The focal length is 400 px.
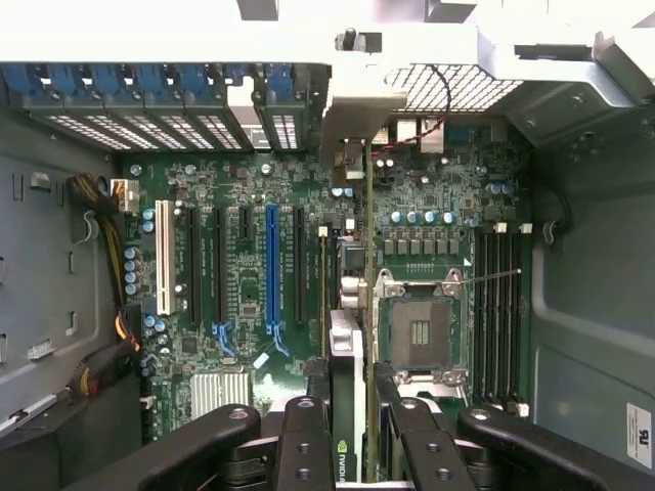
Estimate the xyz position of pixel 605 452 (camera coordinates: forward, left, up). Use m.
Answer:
(0.245, -0.171, -0.124)

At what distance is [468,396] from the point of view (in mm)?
323

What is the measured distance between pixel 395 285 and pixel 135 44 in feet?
0.754

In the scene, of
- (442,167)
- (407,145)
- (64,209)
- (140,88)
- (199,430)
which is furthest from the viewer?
(442,167)

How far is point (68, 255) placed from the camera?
25.1 centimetres

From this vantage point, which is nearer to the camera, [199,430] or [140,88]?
[199,430]

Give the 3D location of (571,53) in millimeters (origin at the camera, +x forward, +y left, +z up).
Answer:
(187, -115, 92)

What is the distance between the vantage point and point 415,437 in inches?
3.52

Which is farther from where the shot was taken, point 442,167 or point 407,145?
point 442,167

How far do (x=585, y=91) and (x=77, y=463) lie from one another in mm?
328

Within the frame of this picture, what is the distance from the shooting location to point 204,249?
0.312 m

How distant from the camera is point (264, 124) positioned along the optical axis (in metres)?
0.237

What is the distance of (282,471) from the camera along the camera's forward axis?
75mm

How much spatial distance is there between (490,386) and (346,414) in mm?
234

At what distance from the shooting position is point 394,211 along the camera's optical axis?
0.318m

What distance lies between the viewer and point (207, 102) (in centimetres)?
20.4

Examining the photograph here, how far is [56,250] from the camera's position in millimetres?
241

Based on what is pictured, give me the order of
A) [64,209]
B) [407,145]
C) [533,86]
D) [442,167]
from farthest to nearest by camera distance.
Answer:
[442,167]
[407,145]
[64,209]
[533,86]

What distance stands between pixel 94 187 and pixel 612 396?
1.109 feet

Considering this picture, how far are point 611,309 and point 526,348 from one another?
0.097m

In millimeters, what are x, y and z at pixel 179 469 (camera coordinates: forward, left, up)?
(81, 30, -44)

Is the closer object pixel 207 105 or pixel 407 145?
pixel 207 105

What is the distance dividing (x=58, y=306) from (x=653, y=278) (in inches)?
13.05
